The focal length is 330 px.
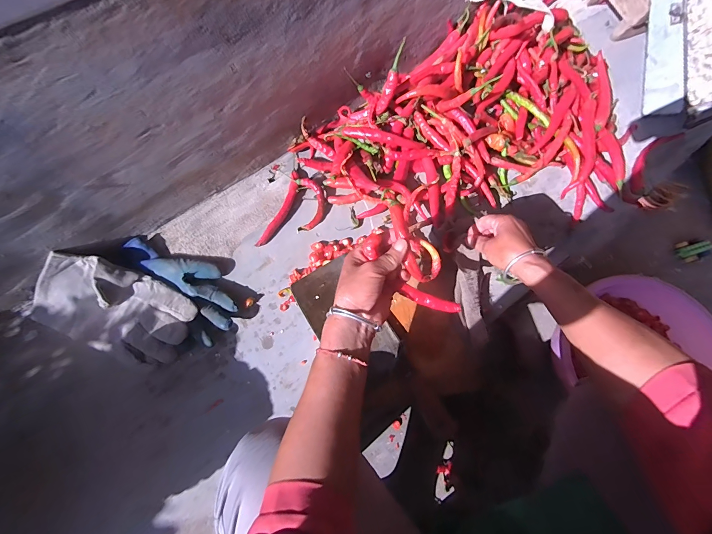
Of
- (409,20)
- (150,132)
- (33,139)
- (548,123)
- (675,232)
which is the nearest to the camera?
(33,139)

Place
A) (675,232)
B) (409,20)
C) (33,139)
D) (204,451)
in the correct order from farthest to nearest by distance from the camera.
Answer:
1. (675,232)
2. (409,20)
3. (204,451)
4. (33,139)

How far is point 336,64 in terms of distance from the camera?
0.52m

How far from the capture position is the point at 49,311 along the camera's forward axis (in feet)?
1.64

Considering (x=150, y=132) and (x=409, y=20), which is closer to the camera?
(x=150, y=132)

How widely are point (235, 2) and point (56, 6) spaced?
165 millimetres

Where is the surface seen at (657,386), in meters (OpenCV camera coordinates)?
(0.273, 0.109, 0.298)

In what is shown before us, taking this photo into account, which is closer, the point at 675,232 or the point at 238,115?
the point at 238,115

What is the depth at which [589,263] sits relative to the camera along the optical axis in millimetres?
839

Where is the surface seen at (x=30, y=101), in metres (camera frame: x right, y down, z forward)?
(-0.318, -0.162, 0.321)

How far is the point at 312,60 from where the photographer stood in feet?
1.60

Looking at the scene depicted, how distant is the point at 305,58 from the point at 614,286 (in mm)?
829

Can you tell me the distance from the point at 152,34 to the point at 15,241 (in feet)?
1.06

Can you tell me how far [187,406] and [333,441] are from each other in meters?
0.29

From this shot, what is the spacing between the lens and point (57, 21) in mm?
292

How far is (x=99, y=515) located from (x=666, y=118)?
1.19 m

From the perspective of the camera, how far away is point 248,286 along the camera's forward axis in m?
0.54

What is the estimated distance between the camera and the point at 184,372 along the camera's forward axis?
491mm

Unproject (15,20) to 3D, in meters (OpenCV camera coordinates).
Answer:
(-0.286, -0.207, 0.276)

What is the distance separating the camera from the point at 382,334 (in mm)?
488

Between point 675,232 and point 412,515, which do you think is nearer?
point 412,515

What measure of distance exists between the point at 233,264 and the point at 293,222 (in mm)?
121

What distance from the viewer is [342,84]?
0.56 metres
